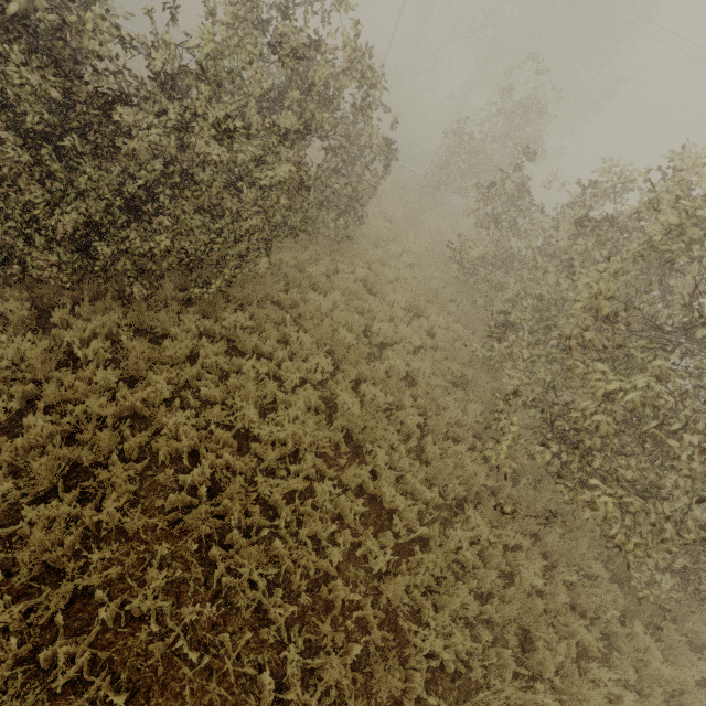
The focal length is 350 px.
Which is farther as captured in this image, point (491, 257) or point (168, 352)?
point (491, 257)

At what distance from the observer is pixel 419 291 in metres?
10.5

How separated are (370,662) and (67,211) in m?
7.30

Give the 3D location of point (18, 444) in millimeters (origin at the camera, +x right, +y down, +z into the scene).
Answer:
(-4261, 1158, 4492)

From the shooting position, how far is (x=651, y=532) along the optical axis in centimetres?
473

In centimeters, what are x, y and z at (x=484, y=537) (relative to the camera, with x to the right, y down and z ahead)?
(206, 289, 553)

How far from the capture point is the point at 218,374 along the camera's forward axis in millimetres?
6539

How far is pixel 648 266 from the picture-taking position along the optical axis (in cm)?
629

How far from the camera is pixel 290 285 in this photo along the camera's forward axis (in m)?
8.84

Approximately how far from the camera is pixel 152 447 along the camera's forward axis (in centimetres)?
521

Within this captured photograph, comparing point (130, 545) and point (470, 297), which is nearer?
point (130, 545)

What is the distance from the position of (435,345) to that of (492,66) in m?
25.3

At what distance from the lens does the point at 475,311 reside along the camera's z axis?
10758 millimetres

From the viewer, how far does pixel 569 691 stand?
4.68 m

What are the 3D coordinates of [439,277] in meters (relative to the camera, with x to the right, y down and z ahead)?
(2.92, -2.55, 11.89)

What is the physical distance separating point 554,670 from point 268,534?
164 inches

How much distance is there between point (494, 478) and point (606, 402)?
101 inches

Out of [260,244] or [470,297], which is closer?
[260,244]

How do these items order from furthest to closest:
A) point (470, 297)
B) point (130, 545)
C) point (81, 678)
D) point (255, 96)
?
point (470, 297) > point (255, 96) > point (130, 545) > point (81, 678)

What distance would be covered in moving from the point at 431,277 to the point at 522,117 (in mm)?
9079

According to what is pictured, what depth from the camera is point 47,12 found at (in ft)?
15.6

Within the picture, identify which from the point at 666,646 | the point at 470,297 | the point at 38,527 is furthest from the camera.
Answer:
the point at 470,297
